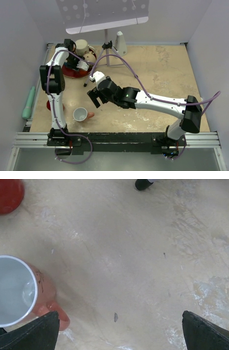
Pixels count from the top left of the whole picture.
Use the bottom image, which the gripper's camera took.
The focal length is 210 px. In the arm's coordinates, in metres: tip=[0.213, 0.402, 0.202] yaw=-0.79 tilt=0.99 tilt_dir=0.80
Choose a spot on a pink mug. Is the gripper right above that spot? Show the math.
Pink mug: at (4, 292)
Where the gripper would land: (125, 327)
Error right in the picture ≈ -0.164 m
Error up in the picture ≈ 0.047 m
Picture right, in the arm's axes = (cos(yaw), sin(yaw)) = (cos(-0.79), sin(-0.79)) = (0.704, -0.710)
Picture up, in the arm's axes = (-sin(yaw), cos(yaw)) = (0.710, 0.704)
Move = error right × picture right + error up × picture up = -0.164 × (0.704, -0.710) + 0.047 × (0.710, 0.704) = (-0.082, 0.150) m
Goal = tip + move = (0.213, 0.402) + (-0.082, 0.150) = (0.131, 0.552) m
Distance to move = √((-0.082)² + 0.150²) = 0.171 m
Lined up (within 0.02 m)? 0.171 ≥ 0.02, so no
